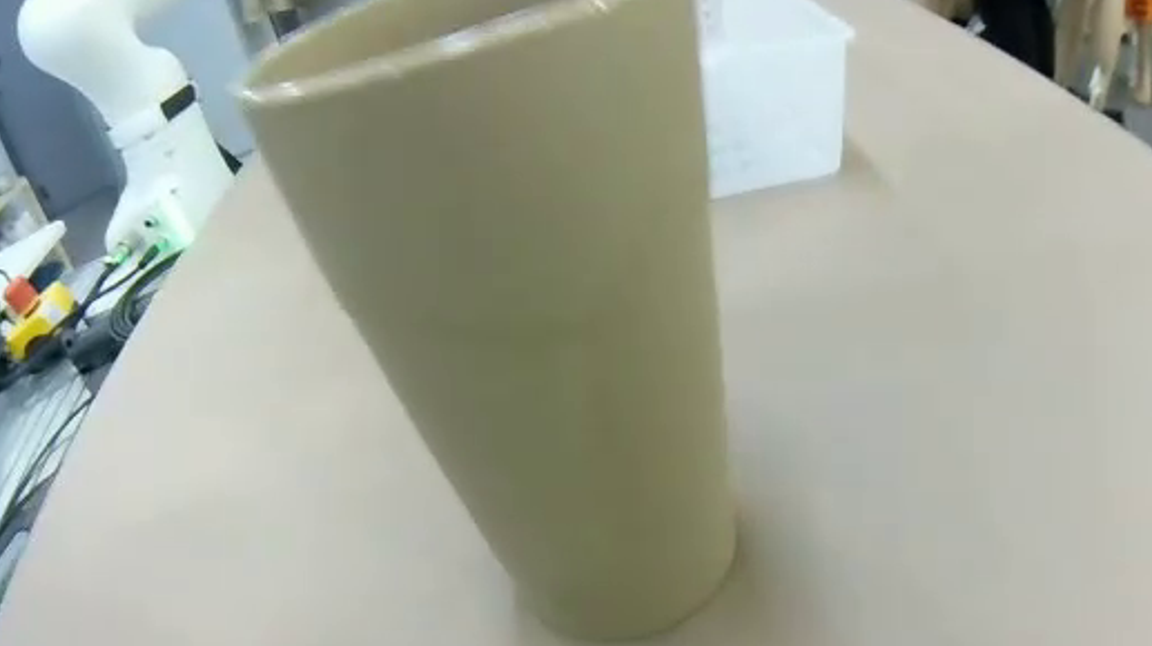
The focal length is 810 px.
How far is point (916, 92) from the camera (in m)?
0.452
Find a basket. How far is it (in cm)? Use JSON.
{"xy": [774, 50], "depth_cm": 32.4}
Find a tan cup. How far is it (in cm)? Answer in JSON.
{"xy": [482, 136], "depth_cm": 10.5}
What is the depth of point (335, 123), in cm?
10.0
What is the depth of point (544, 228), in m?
0.119
